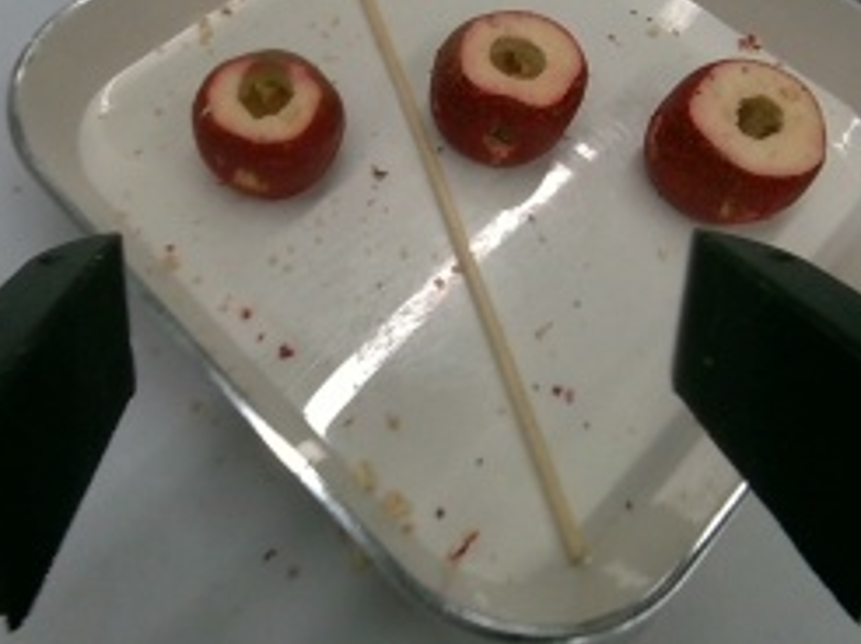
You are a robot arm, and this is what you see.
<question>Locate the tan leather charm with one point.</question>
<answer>There isn't a tan leather charm in this view.</answer>
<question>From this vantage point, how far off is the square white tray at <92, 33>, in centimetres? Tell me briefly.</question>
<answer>The depth is 16.0 cm.</answer>
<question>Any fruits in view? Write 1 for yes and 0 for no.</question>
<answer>1</answer>
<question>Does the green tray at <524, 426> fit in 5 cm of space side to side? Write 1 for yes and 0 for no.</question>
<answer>This image doesn't seem to have a green tray in it.</answer>
